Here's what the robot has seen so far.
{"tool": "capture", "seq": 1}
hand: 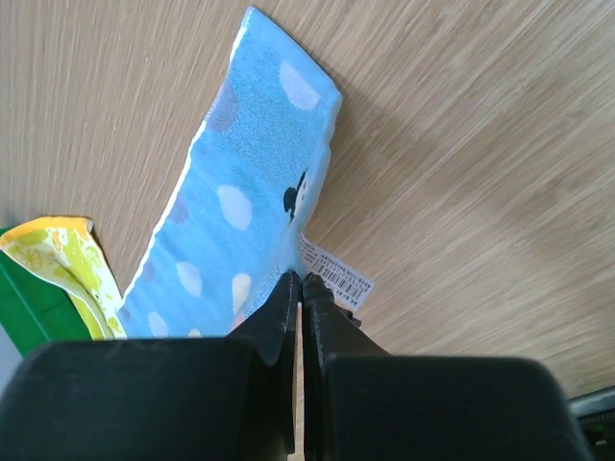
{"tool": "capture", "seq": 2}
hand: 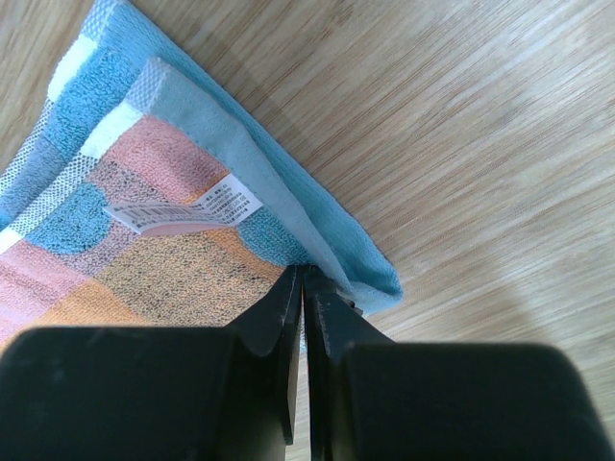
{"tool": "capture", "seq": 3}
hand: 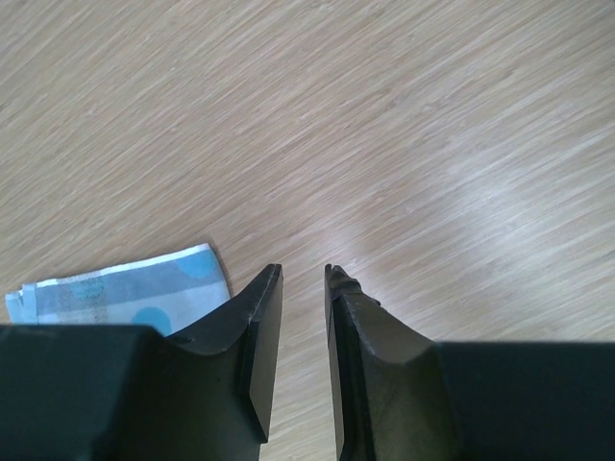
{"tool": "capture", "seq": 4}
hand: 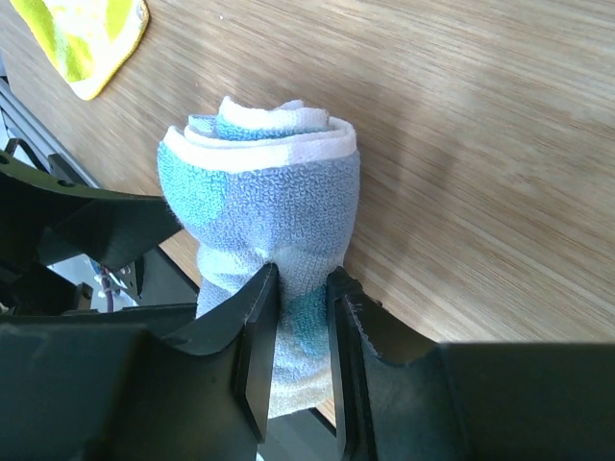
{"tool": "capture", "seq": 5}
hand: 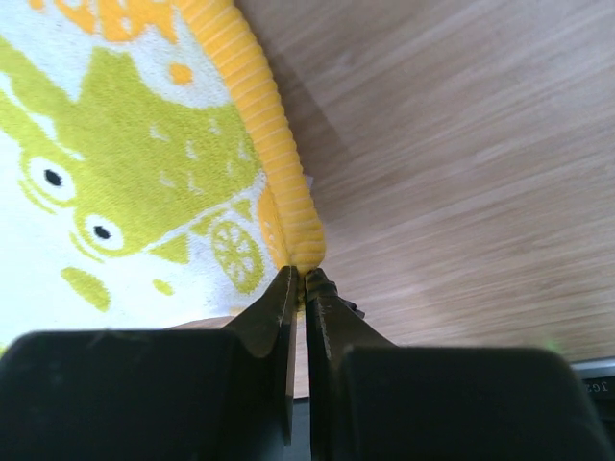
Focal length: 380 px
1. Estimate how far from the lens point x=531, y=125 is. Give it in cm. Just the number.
12.0
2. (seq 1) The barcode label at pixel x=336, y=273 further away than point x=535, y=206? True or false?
True.
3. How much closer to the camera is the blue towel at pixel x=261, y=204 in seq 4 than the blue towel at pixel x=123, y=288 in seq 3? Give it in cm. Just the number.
25.6
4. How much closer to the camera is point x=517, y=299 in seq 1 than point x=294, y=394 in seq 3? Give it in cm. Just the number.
12.4
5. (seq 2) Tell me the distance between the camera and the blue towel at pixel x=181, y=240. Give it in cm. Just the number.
14.7
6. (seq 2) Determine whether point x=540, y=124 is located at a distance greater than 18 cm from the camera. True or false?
False.
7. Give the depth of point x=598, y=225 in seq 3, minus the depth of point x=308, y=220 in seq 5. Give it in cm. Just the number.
15.0
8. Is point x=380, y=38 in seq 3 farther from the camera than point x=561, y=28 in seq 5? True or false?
True.
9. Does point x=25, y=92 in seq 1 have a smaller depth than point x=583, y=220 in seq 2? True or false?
False.
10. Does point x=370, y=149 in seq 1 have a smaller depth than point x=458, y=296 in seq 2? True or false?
False.
